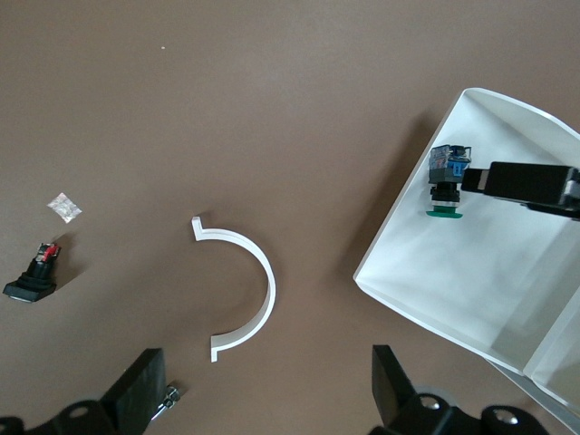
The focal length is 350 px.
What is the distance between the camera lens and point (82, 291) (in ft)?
1.409

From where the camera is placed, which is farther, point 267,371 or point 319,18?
point 267,371

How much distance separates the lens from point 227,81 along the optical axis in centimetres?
40.8

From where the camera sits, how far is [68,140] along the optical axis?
1.284 feet

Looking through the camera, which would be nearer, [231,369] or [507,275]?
[507,275]

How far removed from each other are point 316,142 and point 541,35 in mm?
336

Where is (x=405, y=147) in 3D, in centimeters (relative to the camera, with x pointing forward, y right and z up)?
(46.5, 14.9, 9.8)

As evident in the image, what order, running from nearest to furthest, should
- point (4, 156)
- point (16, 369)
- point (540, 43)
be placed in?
1. point (4, 156)
2. point (16, 369)
3. point (540, 43)

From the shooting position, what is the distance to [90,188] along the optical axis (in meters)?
0.406

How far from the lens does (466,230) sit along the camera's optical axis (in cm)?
42.7

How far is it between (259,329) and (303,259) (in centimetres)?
11.5

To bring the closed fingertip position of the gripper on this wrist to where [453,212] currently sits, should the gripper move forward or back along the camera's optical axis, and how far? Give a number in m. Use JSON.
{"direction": "forward", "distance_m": 0.220}

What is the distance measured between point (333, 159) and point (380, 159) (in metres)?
0.064

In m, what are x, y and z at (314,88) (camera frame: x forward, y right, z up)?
(0.428, 0.027, 0.162)

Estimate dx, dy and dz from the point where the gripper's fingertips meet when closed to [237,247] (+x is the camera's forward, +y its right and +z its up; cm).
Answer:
(28.9, -6.0, 2.8)

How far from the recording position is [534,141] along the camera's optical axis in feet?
1.329

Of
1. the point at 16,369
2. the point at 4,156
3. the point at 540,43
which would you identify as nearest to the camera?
the point at 4,156

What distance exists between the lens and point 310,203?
0.458 metres

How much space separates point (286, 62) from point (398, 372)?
0.382m

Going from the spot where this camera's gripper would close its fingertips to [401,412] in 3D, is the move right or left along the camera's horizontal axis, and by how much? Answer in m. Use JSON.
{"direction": "right", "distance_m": 0.042}

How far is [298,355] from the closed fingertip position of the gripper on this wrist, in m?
0.364

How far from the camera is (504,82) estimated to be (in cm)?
46.9

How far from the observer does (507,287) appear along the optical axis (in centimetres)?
45.3

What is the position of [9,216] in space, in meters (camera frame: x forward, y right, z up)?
(0.396, -0.323, 0.006)

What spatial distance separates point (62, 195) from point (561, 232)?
60.8 cm

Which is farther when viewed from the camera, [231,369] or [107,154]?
[231,369]

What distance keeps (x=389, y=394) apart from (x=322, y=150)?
0.358 metres
